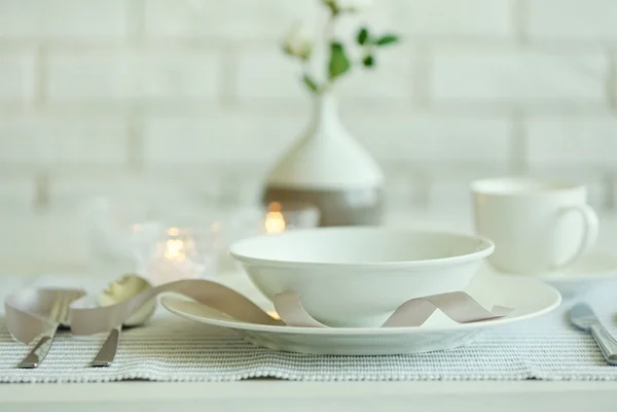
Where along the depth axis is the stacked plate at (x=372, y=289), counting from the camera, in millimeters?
867 mm
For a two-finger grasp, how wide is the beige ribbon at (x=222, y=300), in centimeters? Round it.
2 cm
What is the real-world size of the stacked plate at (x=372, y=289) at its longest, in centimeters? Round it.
26 cm
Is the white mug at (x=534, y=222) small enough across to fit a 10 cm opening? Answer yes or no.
yes
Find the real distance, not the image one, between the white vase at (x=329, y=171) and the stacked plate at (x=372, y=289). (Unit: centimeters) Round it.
50 cm
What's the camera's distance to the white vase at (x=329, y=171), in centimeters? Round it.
136 cm
